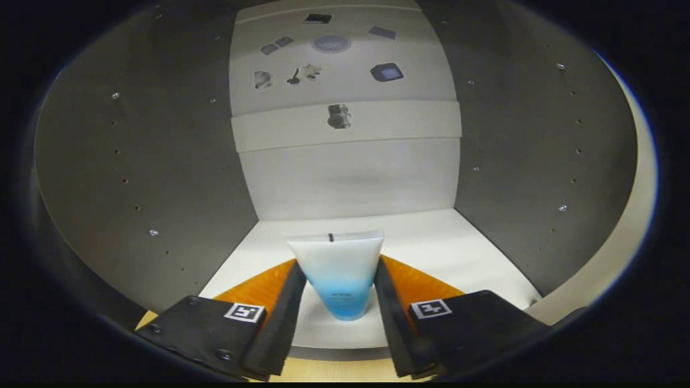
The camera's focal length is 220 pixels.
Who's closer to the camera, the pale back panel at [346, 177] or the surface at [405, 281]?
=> The surface at [405, 281].
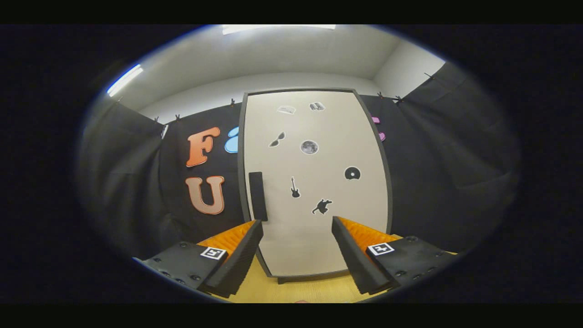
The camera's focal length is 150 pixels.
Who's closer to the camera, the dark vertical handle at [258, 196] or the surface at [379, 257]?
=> The surface at [379, 257].
